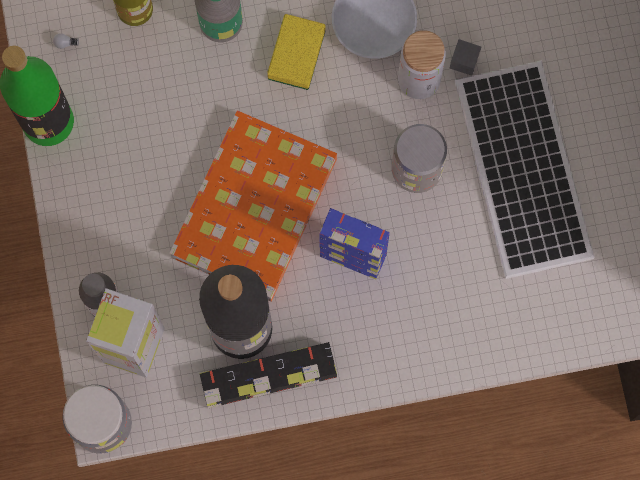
* **spatial distance the bulb seen at (64, 41) to the box seen at (353, 243) (meters):** 0.55
* **pixel (569, 473) / the can seen at (419, 158) distance (meters):** 1.09
* **distance camera to the can seen at (419, 158) (meters):** 2.59
* **distance pixel (144, 433) to the jar seen at (97, 419) (meters):** 0.12
* **greater camera distance (the box seen at (353, 243), pixel (569, 473)):** pixel (569, 473)
